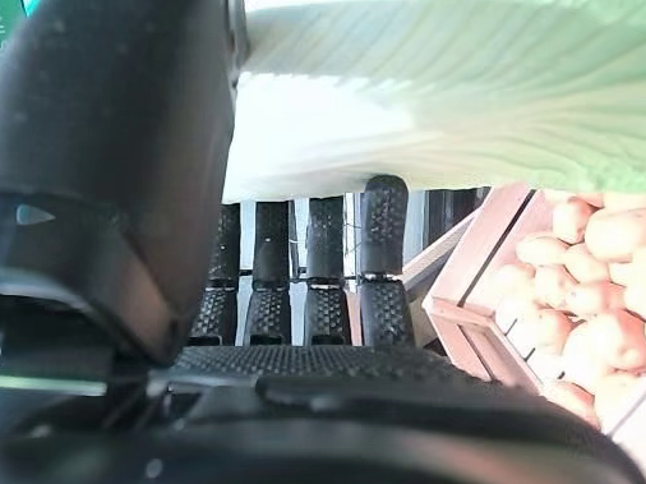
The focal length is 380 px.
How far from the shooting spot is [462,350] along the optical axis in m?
0.65

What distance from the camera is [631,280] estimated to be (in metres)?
0.49

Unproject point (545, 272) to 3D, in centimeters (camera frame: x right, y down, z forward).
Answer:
(33.4, 4.7, 62.0)

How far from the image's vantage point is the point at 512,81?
0.11m

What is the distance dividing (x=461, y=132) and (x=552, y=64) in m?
0.03

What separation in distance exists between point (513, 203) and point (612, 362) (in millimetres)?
316

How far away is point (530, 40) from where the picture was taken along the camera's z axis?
10.8 cm

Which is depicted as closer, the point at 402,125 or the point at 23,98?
the point at 23,98

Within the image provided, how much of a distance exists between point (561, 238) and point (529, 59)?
2.035 feet

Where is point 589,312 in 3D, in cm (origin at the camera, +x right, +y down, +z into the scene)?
(33.8, 9.0, 53.0)

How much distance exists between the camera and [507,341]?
2.332ft

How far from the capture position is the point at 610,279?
53.8 centimetres

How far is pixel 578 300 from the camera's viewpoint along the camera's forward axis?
0.55 metres

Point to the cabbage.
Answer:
(487, 54)

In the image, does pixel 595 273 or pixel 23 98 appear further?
pixel 595 273

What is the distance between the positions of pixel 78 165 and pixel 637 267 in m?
0.58

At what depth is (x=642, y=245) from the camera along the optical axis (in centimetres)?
47.9

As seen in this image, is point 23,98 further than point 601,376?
No
